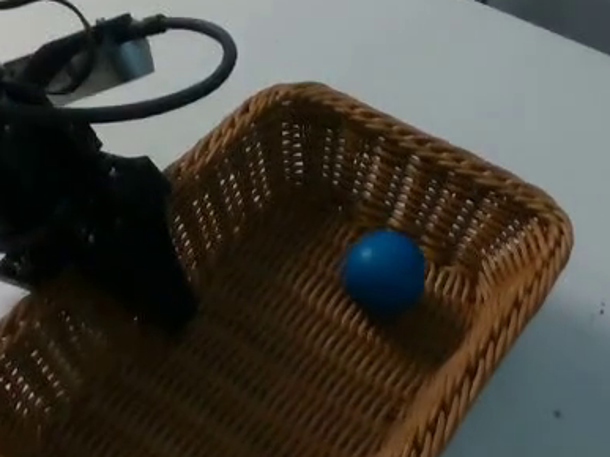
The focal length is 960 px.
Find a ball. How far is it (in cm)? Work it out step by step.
Location: (385, 267)
Opposite edges: (356, 243), (415, 302)
Span in the image = sqrt((415 - 356)^2 + (302 - 243)^2) = 83 px
Physical span: about 4.5 cm
Distance from the camera = focal length * physical span / span in the image = 960 * 4.5 / 83 = 52.0 cm
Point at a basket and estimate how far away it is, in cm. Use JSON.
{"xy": [531, 254], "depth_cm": 49.9}
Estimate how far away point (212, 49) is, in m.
0.68
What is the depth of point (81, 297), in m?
0.47
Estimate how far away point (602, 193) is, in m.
0.61
